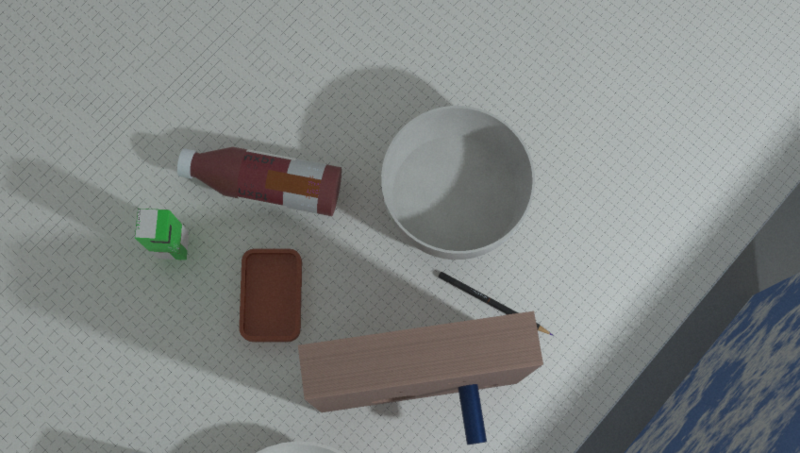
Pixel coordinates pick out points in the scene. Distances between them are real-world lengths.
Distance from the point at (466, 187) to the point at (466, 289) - 4.3 inches
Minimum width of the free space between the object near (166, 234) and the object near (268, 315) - 2.4 inches
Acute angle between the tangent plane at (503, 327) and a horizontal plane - 0°
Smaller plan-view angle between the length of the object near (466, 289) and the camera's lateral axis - 29°
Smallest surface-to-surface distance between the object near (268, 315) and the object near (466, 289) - 5.6 inches
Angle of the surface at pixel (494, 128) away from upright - 4°
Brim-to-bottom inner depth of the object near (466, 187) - 2.6 inches
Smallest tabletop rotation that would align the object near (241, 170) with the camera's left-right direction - 11°
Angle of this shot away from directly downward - 13°
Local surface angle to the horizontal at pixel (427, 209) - 0°
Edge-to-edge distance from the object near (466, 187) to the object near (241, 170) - 1.8 inches
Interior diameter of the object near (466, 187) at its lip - 5.9 inches
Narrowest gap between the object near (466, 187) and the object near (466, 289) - 0.6 inches
